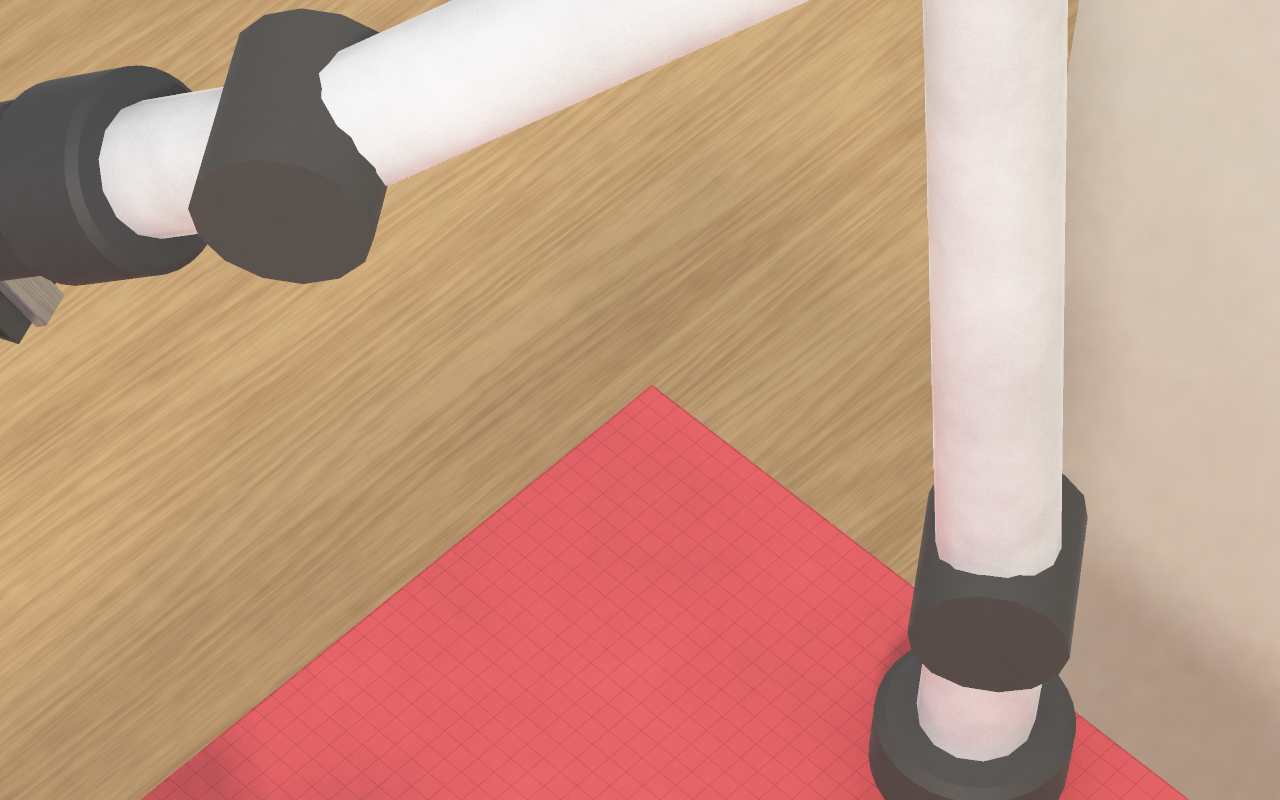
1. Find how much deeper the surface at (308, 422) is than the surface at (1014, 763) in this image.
1.06 m
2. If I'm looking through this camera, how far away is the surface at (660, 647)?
1.75 m
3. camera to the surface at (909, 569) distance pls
2.68 m
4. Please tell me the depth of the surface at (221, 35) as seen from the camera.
2.92 m
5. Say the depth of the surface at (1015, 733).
1.67 m
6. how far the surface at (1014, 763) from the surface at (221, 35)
1.36 m
